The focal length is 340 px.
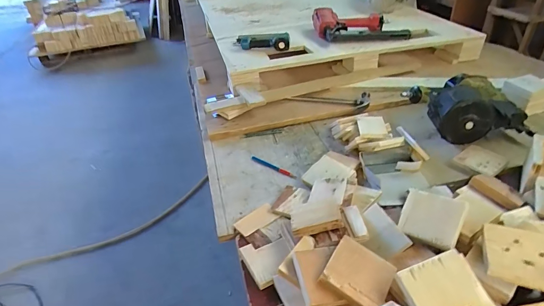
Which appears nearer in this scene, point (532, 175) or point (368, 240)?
point (368, 240)

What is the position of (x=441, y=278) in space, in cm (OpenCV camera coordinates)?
(22.3, 16.5, 44.9)

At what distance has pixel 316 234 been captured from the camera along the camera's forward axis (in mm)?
571

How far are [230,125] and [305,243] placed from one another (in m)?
0.49

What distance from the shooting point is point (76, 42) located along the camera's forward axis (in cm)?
248.0

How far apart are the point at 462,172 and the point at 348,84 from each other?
17.96 inches

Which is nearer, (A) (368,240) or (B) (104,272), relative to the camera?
(A) (368,240)

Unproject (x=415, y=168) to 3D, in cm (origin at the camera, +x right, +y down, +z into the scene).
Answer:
(31.7, 3.3, 75.4)

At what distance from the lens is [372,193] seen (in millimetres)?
676

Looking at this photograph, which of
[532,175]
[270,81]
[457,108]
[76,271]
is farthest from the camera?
[76,271]

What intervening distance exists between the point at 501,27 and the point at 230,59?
2053 mm

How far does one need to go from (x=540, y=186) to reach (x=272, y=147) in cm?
56.1

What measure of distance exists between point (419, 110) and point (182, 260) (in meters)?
1.03

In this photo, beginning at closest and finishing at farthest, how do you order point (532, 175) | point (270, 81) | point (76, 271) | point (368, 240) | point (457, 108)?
1. point (368, 240)
2. point (532, 175)
3. point (457, 108)
4. point (270, 81)
5. point (76, 271)

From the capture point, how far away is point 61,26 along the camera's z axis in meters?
2.35

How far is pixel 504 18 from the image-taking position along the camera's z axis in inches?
86.76

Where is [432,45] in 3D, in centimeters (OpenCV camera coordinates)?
(55.9, -37.2, 118.7)

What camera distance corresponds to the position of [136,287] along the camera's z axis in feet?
4.39

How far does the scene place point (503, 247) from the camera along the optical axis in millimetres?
486

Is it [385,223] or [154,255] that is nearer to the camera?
[385,223]

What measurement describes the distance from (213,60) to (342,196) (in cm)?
87.7

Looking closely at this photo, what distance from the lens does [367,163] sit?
80.7cm

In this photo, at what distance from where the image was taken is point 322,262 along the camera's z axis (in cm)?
51.7
